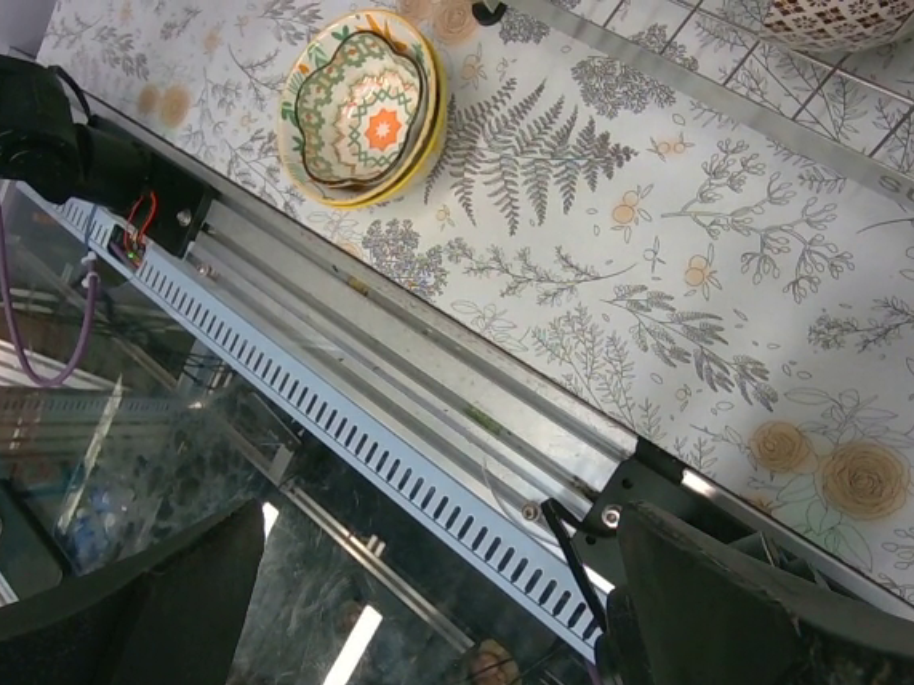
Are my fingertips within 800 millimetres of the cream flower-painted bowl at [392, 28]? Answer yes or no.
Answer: yes
